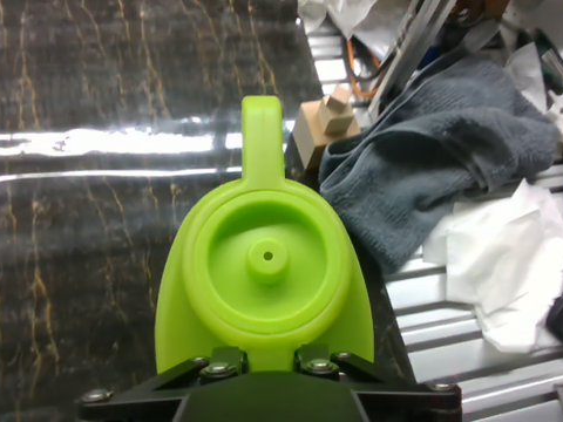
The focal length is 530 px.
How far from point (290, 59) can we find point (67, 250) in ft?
1.23

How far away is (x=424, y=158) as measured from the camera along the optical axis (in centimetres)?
62.3

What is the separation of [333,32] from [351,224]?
0.32 meters

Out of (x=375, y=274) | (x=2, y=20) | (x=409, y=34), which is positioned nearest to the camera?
(x=409, y=34)

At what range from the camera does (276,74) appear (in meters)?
0.70

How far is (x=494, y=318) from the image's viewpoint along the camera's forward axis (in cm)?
61.0

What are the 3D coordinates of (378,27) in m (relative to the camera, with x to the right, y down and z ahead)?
(0.136, -0.258, 0.745)

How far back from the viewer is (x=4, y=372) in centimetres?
50.4

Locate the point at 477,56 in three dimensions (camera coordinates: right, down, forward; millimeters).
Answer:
(272, -213, 736)

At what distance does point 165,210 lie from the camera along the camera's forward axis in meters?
0.60

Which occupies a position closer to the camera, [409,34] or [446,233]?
[409,34]

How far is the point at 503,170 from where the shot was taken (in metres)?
0.64

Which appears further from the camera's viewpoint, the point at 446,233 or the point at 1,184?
the point at 446,233

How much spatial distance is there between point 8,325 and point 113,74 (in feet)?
1.04

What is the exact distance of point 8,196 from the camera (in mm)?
573

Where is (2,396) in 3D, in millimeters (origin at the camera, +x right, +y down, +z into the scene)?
(-259, 173, 496)

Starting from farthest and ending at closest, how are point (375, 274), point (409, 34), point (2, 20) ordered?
1. point (2, 20)
2. point (375, 274)
3. point (409, 34)

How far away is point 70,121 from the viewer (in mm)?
622

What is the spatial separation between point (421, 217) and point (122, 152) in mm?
357

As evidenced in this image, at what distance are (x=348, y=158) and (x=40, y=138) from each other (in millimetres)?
351

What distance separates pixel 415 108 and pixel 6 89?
0.49 m

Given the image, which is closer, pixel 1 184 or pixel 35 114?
pixel 1 184

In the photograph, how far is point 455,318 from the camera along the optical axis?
608 millimetres
